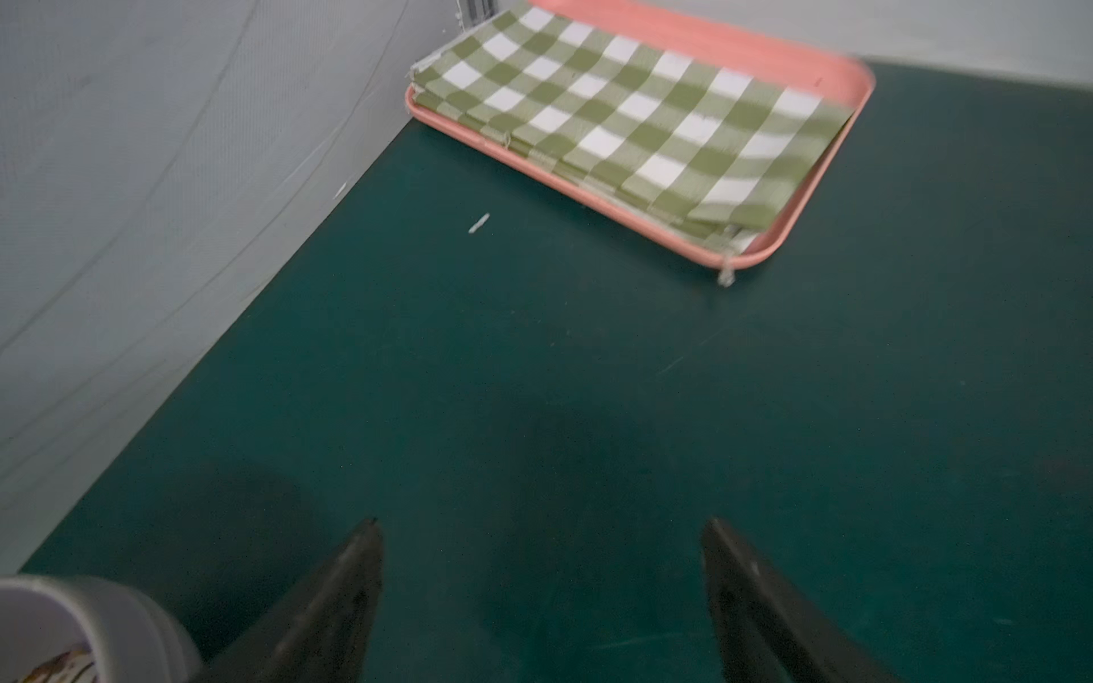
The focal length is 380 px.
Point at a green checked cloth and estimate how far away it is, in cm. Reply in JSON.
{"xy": [696, 143], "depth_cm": 24.8}
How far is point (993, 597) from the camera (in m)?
0.137
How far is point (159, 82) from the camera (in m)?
0.222
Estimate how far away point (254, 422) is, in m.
0.198
